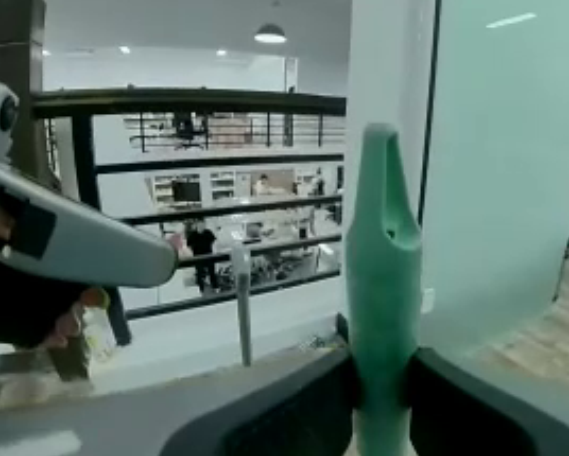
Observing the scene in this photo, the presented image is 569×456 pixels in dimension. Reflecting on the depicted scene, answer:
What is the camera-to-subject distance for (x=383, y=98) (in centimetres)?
87.5

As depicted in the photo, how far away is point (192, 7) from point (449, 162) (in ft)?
17.544

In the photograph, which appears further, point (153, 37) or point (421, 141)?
point (153, 37)

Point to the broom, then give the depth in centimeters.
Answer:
(383, 283), 8.5 centimeters

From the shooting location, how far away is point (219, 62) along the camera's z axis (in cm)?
510.0

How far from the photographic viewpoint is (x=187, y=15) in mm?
4604

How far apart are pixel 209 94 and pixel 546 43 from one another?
47.35 inches

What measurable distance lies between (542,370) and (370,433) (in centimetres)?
141.1

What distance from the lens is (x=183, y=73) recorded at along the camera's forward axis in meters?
5.020

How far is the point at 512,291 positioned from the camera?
110.9 cm

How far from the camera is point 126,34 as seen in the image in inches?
177.72

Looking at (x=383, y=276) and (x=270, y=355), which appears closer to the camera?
(x=383, y=276)

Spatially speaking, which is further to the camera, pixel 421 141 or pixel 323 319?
pixel 323 319

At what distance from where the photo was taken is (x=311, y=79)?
5811mm

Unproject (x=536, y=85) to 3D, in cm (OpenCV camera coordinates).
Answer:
(84.0, -49.6, 80.7)

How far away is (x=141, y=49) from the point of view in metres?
4.728

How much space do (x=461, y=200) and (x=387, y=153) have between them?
945 mm

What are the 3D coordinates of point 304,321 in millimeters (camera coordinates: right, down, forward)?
(74, 395, 1358)
